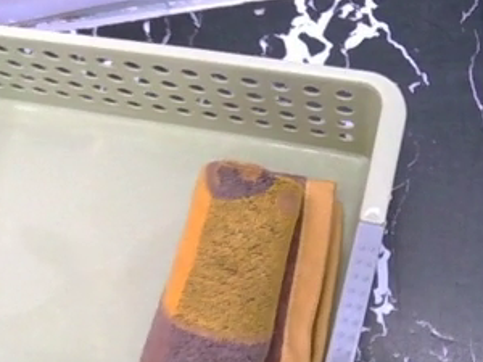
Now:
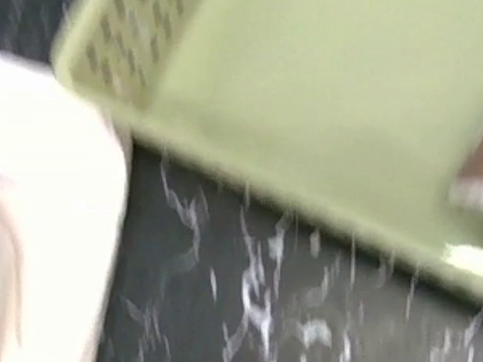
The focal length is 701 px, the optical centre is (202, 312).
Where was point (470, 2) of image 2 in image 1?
[130, 207]
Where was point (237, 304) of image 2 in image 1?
out of view
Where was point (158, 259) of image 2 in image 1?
out of view
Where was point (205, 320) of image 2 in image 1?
out of view
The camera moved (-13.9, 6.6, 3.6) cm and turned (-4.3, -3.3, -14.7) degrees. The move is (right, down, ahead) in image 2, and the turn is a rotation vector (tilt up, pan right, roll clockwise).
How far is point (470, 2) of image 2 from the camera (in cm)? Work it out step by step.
In image 1: (130, 207)
Lens distortion: small
With the camera's turn undone = (130, 207) rotated by (4.3, 3.3, 14.7) degrees = (205, 144)
Parallax in x = 205 - 470 = -265 px
Pixels from centre = 205 - 202 = 3 px
Depth = (focal length · move right - pixels from centre · move ahead) / parallax = (701 · (-13.9) - 3 · 3.6) / (-265) = (-9743.9 - 10.8) / (-265) = -9754.7 / (-265) = 36.8 cm
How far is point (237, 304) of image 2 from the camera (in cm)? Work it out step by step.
In image 1: out of view, so can't triangulate
Depth ≈ 38.2 cm
